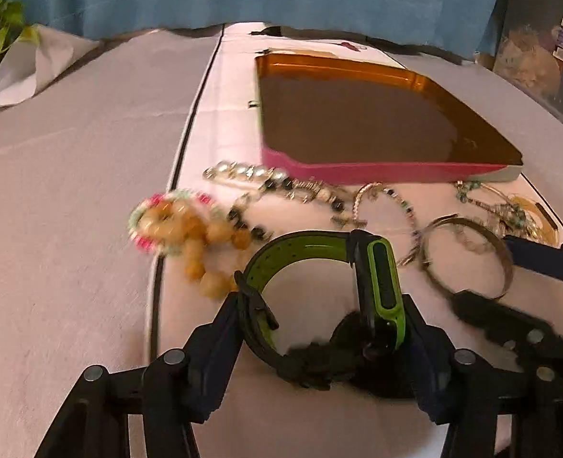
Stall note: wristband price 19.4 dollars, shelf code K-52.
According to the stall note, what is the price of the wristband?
19.4 dollars
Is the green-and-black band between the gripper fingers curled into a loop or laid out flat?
Curled into a loop
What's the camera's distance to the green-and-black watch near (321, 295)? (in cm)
~13.8 centimetres
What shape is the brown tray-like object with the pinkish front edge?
It is rectangular.
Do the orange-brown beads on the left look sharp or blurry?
Blurry
